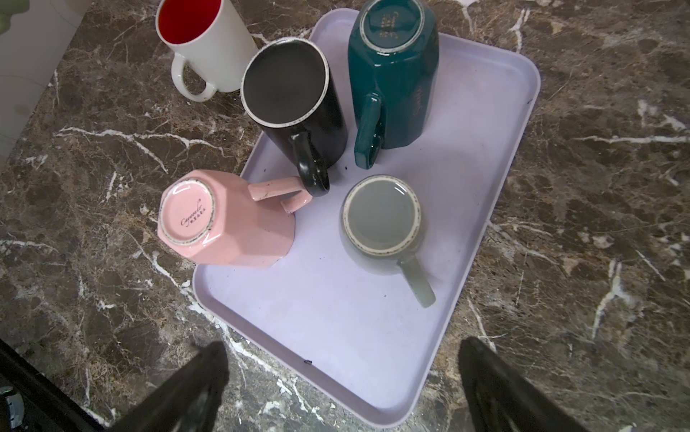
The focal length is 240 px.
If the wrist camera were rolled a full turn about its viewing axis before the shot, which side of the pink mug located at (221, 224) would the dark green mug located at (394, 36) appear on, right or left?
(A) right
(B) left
A
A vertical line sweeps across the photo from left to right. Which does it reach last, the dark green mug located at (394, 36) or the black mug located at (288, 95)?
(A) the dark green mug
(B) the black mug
A
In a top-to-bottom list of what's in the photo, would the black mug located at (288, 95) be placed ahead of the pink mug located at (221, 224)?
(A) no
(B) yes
B
